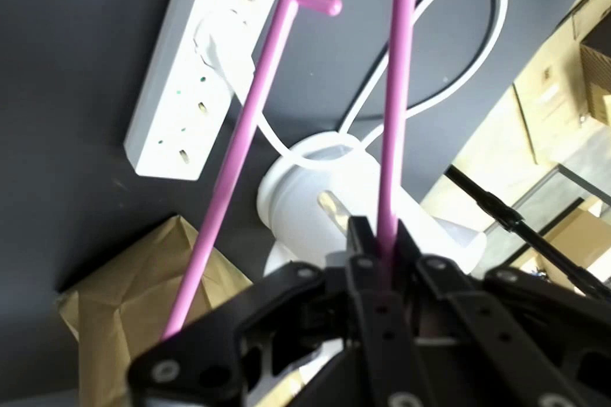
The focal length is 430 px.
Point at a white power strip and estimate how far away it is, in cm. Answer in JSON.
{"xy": [187, 93], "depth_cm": 30.8}
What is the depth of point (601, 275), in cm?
146.3
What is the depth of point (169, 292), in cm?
29.9
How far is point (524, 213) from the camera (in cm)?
305.3
